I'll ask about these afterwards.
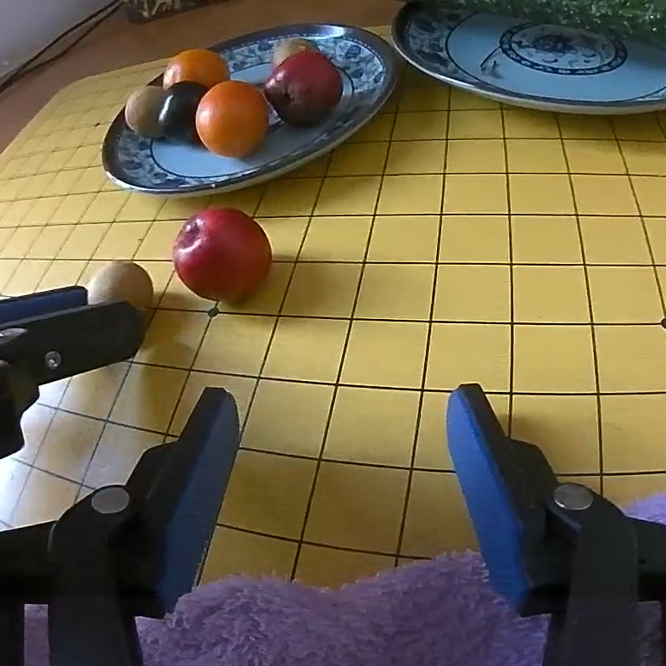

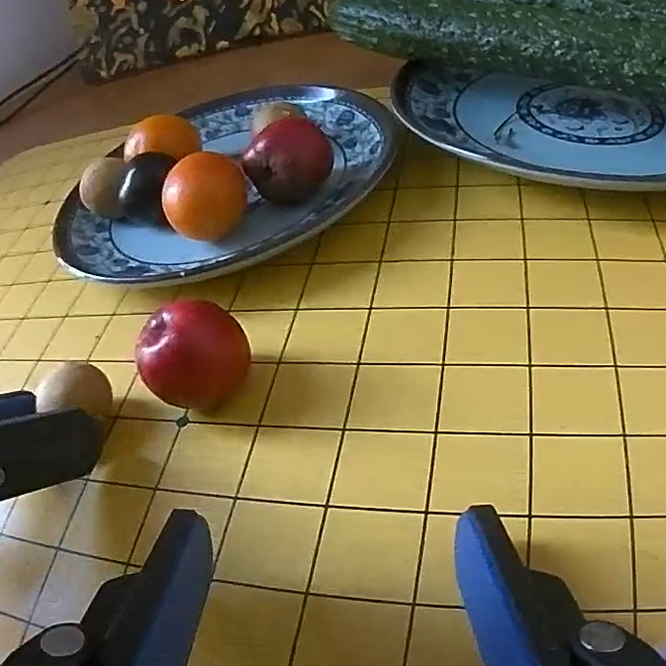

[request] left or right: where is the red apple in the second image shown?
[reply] left
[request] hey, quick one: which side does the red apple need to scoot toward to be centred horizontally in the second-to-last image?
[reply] right
